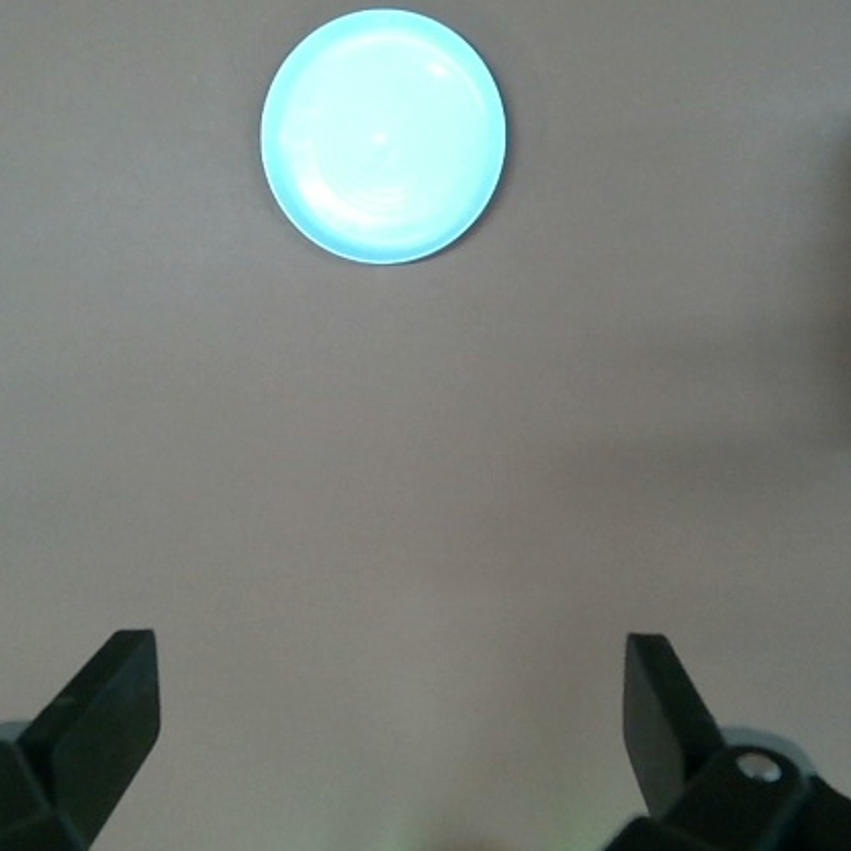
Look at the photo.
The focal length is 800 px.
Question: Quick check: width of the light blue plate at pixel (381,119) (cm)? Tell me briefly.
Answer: The real-world width of the light blue plate at pixel (381,119) is close to 18.3 centimeters.

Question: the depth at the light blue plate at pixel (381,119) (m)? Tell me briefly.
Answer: The light blue plate at pixel (381,119) appears at a camera distance of 0.602 meters.

